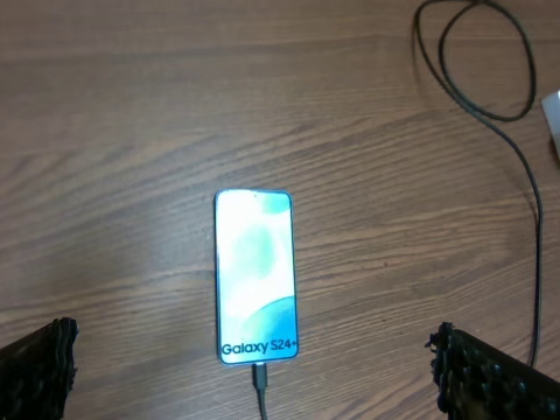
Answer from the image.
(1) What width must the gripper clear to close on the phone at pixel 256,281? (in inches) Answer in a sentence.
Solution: To fit around the phone at pixel 256,281, the fingers should spread 2.9 inches.
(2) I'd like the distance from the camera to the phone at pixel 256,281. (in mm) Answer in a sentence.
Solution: Looking through the camera, the phone at pixel 256,281 is about 351 millimeters away.
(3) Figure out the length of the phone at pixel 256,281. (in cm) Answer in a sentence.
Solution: Taking its longest dimension, the phone at pixel 256,281 measures about 15.6 centimeters.
